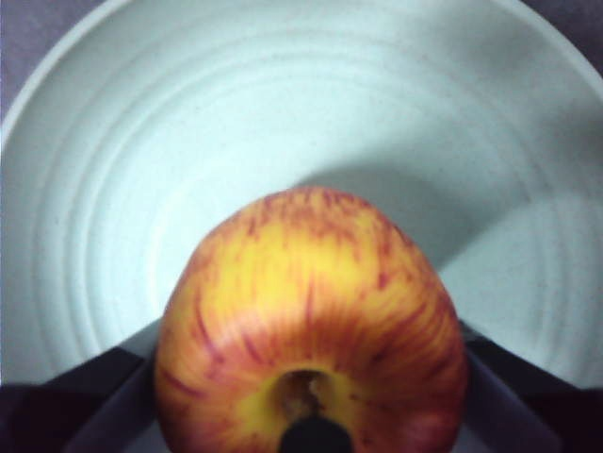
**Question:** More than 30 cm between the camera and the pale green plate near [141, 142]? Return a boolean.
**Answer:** false

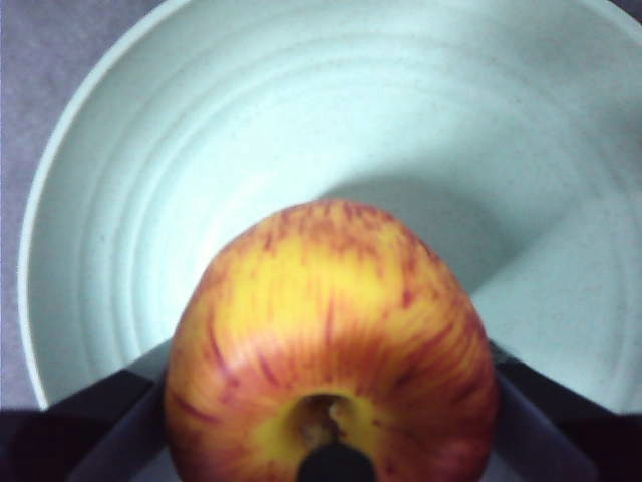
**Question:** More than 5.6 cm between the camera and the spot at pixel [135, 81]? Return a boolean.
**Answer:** true

